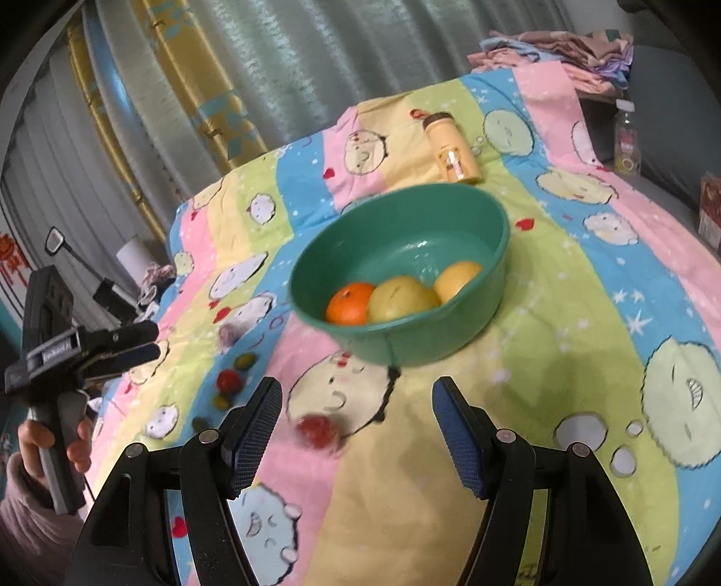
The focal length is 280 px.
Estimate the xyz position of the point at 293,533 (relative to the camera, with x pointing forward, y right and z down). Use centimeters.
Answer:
(14.4, -4.5, 15.7)

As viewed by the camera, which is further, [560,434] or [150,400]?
[150,400]

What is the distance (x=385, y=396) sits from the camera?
0.210m

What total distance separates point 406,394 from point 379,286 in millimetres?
85

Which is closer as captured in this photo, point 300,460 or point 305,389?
point 300,460

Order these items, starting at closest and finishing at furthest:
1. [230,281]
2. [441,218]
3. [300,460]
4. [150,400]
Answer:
[300,460], [441,218], [150,400], [230,281]

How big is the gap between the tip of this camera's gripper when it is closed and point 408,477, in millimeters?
82

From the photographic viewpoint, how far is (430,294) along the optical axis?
0.639 ft

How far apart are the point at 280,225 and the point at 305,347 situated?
420 millimetres

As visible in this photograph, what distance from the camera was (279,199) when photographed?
23.29 inches

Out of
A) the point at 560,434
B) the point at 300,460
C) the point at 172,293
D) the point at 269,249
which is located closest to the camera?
the point at 560,434

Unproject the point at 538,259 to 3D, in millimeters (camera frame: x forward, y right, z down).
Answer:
(242, 188, -50)

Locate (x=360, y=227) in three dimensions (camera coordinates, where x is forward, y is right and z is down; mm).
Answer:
(322, 3, -96)

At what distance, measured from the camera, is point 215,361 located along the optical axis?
0.361 meters

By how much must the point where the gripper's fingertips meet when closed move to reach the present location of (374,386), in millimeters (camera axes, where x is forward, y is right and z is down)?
(93, 12, 28)

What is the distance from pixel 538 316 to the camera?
7.78 inches

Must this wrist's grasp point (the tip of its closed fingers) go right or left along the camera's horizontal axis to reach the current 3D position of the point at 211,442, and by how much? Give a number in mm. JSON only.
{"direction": "left", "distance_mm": 45}

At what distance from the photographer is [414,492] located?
0.471ft

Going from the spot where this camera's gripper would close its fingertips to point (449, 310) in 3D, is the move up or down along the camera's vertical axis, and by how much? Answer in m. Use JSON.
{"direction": "up", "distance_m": 0.035}

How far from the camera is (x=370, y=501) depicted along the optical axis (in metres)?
0.149

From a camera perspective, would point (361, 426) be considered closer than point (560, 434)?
No

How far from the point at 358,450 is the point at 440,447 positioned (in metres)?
0.059

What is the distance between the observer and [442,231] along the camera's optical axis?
11.80 inches

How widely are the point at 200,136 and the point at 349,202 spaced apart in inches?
34.25

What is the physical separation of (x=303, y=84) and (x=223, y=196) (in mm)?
545

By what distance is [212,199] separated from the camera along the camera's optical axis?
25.46 inches

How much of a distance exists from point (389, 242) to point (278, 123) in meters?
0.829
